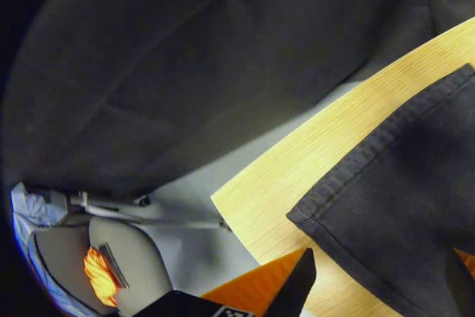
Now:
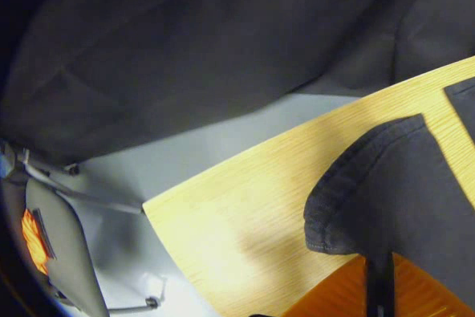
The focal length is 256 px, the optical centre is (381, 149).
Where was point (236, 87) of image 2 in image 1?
[288, 88]
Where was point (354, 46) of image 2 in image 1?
[392, 25]
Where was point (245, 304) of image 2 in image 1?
[335, 283]
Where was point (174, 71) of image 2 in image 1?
[221, 83]
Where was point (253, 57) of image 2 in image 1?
[296, 54]
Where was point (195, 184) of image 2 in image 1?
[266, 161]
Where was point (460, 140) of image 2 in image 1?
out of view
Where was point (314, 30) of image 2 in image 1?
[348, 16]
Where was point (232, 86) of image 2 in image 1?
[283, 87]
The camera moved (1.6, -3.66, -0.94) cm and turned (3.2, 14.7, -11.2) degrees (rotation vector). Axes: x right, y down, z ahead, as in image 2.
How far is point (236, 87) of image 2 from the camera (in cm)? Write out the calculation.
Same point in image 1: (288, 88)
Lens distortion: too large to triangulate
Estimated depth ≈ 69.7 cm
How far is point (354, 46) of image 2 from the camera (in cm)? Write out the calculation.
Same point in image 1: (392, 25)
Lens distortion: too large to triangulate
Estimated depth ≈ 79.1 cm
